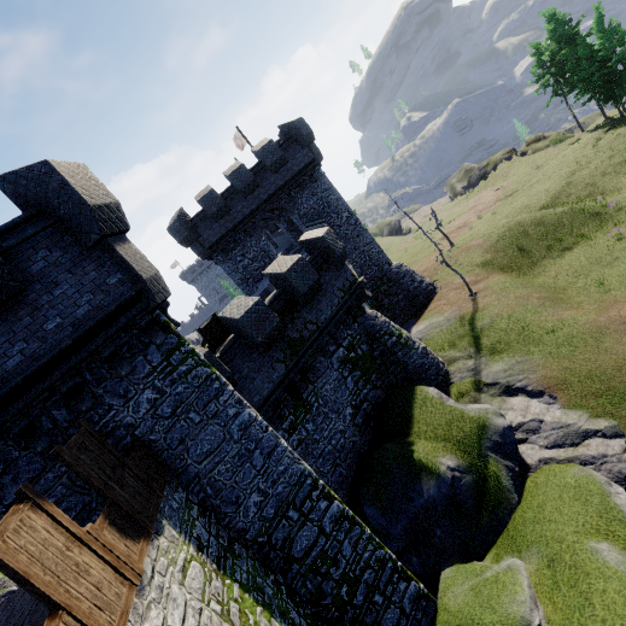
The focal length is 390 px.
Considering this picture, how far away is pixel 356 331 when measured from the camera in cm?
1946

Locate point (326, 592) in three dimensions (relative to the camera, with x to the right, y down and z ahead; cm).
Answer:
(32, 721, 1021)

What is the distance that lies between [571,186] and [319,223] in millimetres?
22783

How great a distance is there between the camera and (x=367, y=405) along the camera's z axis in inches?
743

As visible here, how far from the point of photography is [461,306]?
24.2 m

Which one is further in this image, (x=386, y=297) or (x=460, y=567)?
(x=386, y=297)

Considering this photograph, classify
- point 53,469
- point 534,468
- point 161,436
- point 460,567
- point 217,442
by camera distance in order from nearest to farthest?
point 53,469 → point 161,436 → point 217,442 → point 460,567 → point 534,468

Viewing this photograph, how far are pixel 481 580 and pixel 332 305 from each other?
11.2m

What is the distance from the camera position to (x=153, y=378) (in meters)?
8.85

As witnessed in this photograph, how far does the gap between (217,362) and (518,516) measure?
11.3 m

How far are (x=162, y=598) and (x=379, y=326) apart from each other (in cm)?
1533

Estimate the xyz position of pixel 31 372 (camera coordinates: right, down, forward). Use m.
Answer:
(-5.34, 1.12, 7.15)

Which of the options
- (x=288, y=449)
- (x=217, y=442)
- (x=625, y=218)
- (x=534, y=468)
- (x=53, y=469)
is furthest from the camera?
(x=625, y=218)

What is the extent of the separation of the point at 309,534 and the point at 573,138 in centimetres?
5470

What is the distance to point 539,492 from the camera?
13246 mm

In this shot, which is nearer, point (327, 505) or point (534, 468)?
point (327, 505)

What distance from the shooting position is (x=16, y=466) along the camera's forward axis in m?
7.18

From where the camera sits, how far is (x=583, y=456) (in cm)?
1374

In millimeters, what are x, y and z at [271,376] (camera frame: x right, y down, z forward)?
(-1707, 2593, 15775)

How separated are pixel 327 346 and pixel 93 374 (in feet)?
37.5

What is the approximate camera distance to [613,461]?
516 inches

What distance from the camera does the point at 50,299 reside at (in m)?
7.58

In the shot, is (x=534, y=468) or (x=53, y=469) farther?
(x=534, y=468)
